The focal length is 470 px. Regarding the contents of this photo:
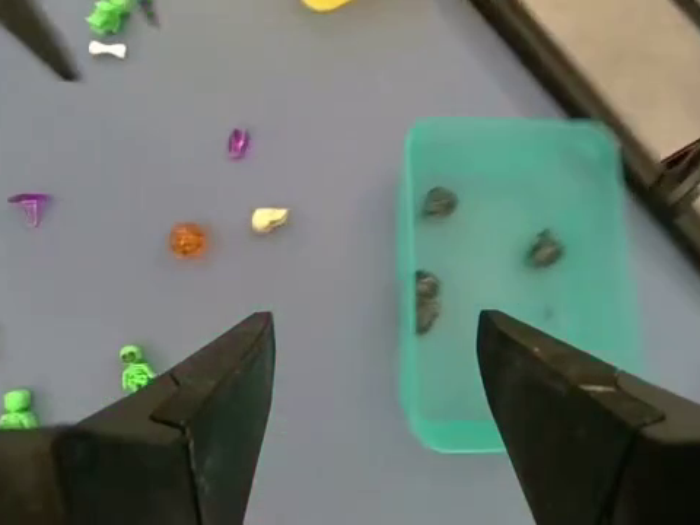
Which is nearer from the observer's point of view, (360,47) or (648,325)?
(648,325)

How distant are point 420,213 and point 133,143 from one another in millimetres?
206

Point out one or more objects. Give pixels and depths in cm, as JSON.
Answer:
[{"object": "teal tray", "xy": [525, 277], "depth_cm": 33.0}]

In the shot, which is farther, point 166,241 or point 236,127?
point 236,127

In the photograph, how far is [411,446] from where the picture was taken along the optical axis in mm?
300

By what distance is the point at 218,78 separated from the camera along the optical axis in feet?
1.122

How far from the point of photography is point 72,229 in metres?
0.309

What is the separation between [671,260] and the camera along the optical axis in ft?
1.124

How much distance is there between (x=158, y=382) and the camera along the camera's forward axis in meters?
0.072

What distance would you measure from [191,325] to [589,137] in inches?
10.75

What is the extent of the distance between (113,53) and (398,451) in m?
0.339

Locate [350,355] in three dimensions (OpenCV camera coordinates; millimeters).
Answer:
(0, 60, 309)

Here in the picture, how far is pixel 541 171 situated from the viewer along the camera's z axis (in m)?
0.337

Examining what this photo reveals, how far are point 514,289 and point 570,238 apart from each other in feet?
0.178

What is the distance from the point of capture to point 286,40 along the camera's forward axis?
0.354 m

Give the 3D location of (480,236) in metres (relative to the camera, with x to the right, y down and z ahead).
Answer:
(0.090, -0.018, 0.332)

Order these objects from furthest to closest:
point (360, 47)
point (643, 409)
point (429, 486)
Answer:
point (360, 47), point (429, 486), point (643, 409)

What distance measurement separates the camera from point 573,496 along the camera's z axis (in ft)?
0.243
